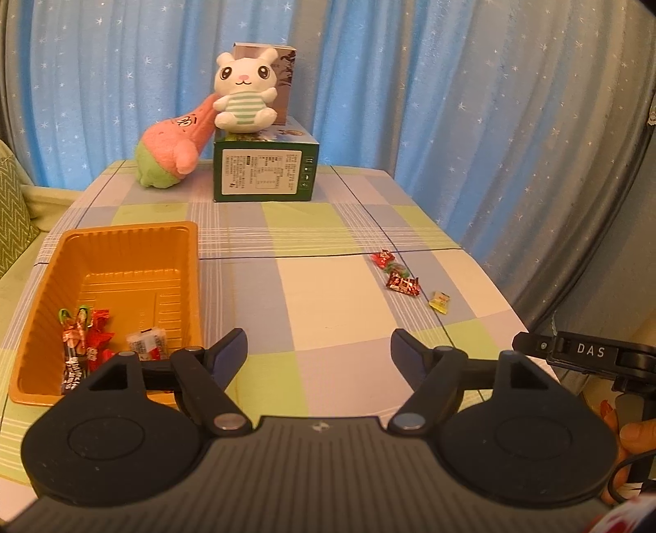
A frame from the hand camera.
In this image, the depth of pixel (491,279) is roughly 47.5 in.
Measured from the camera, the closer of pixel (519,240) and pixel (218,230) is pixel (218,230).
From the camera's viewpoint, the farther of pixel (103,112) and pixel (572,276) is pixel (572,276).
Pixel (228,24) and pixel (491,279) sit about 54.6 in from each other.
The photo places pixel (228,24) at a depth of 25.6 in.
